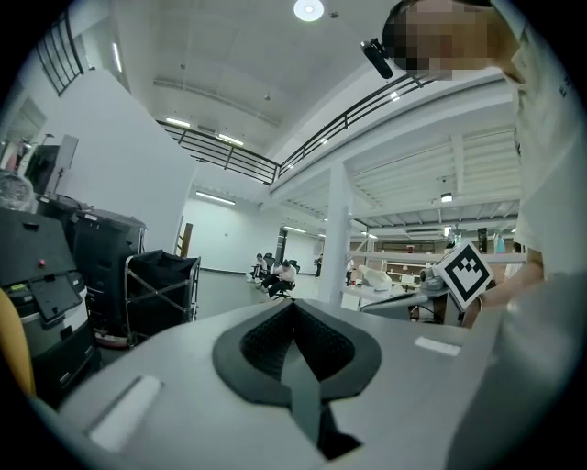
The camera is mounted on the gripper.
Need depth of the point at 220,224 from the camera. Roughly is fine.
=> approximately 4.19 meters
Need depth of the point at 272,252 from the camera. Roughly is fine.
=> approximately 5.07 meters
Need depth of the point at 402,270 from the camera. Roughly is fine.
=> approximately 4.85 meters
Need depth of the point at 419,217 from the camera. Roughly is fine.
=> approximately 1.19 meters
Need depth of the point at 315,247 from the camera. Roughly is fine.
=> approximately 5.88 meters
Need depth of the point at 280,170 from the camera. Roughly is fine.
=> approximately 4.09 meters
